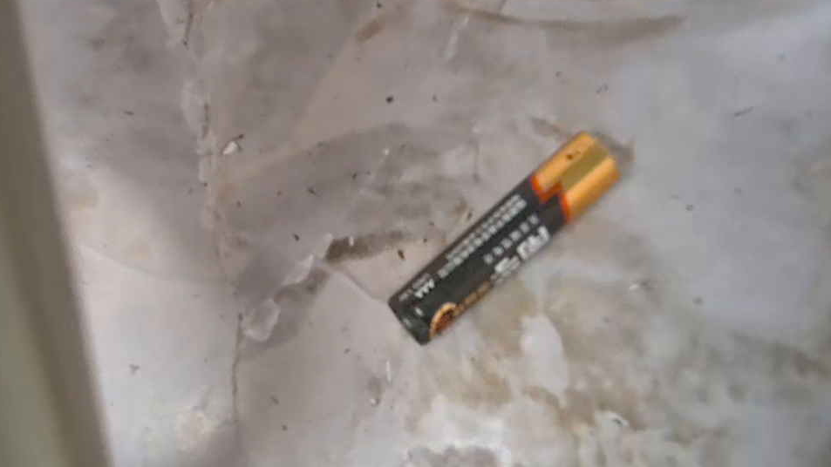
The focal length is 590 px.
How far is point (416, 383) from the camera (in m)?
0.107
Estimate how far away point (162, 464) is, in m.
0.119
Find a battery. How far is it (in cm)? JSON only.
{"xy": [572, 179], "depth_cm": 9.7}
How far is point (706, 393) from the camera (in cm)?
9.4
